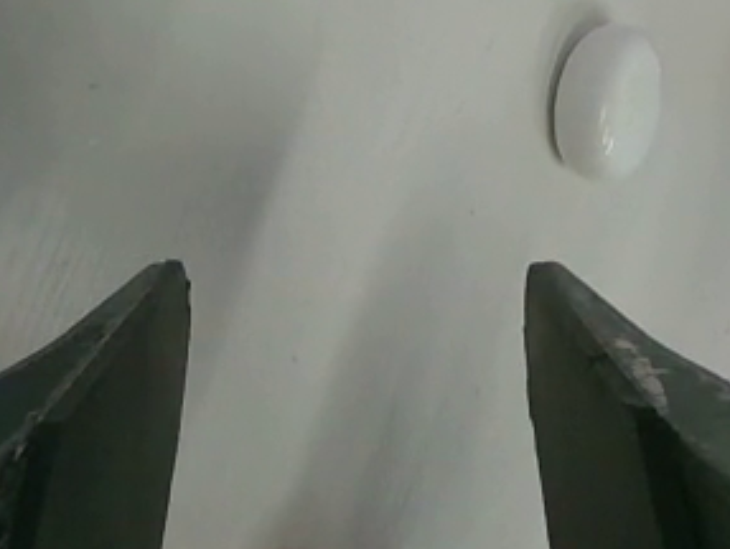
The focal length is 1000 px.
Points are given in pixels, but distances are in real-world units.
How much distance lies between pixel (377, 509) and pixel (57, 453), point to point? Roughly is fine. around 19 cm
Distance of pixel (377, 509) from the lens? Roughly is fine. around 27 cm
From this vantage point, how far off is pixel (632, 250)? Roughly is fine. around 37 cm
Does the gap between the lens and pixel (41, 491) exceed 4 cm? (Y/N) Y
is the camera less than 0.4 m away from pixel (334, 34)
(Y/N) Y
